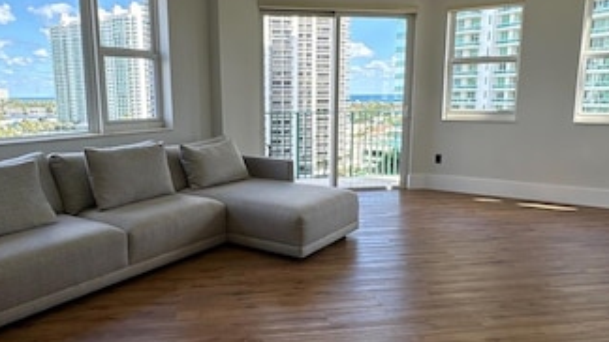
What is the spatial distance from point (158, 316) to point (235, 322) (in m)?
0.43

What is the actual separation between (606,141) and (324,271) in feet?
11.5

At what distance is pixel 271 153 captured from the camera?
5660 mm

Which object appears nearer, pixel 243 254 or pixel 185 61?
pixel 243 254

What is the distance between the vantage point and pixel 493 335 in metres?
2.47

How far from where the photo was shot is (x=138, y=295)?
111 inches

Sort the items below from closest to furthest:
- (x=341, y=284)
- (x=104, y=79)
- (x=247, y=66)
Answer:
(x=341, y=284) → (x=104, y=79) → (x=247, y=66)

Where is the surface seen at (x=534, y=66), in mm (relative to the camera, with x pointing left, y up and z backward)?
(-2410, 1100, -5296)

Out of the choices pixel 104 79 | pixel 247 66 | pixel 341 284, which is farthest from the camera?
pixel 247 66

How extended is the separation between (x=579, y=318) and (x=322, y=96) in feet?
11.9

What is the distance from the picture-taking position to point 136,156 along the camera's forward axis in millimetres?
3533

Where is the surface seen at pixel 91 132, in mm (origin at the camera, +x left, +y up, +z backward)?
(1809, 322, -3935)

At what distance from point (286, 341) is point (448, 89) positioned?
435 cm

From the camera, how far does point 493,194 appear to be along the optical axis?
18.6 ft

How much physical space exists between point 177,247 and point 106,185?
0.67 metres

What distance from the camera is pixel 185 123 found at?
185 inches

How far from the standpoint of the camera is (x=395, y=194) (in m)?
5.74

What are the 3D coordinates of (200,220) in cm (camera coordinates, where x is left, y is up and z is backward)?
(77, -36, -342)

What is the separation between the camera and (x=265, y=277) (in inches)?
124

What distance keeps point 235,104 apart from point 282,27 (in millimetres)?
1065

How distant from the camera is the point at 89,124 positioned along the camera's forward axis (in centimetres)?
393

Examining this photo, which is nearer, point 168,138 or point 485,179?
point 168,138

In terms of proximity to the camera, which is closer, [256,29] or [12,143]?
[12,143]
